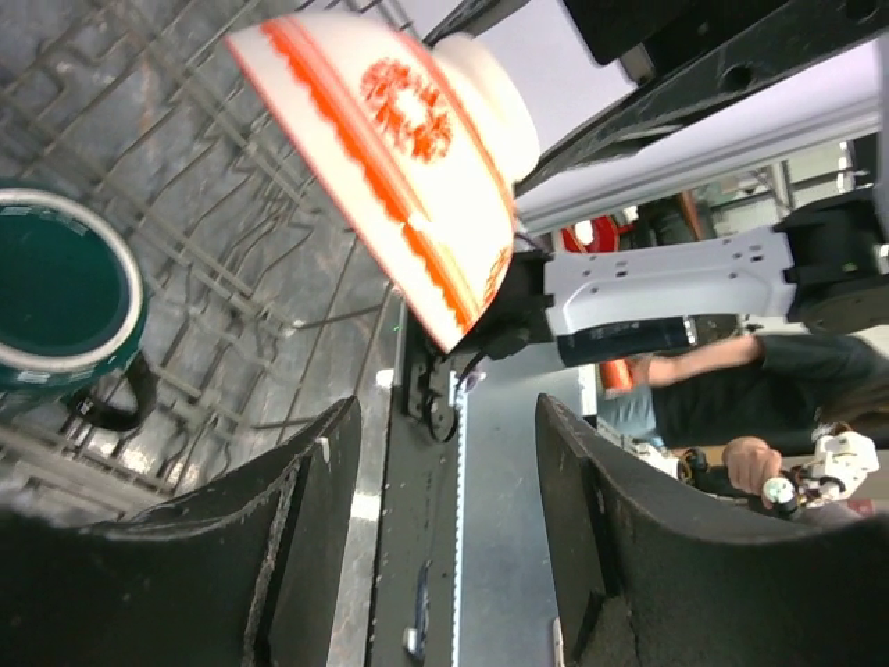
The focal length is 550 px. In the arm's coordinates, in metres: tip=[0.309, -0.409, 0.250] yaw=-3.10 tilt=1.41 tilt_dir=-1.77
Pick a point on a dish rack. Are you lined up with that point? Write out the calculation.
Dish rack: pixel (131, 111)
Going straight down, the gripper lands at: (68, 479)
Error right in the image: about -0.023 m, ignoring height (the point only appears right of the landing spot because of the viewpoint)
Error up in the image: about 0.225 m
Image right, in the arm's axes = (cos(yaw), sin(yaw)) = (cos(-3.10), sin(-3.10)) = (-0.999, -0.042)
Image up, in the arm's axes = (-sin(yaw), cos(yaw)) = (0.042, -0.999)
Move = error right * image right + error up * image up = -0.023 * (-0.999, -0.042) + 0.225 * (0.042, -0.999) = (0.032, -0.224) m
Goal = tip + move = (0.309, -0.409) + (0.032, -0.224) = (0.341, -0.633) m
Distance to move = sqrt(0.032^2 + (-0.224)^2) = 0.226 m
Lined up (within 0.02 m)? 0.226 >= 0.02, so no
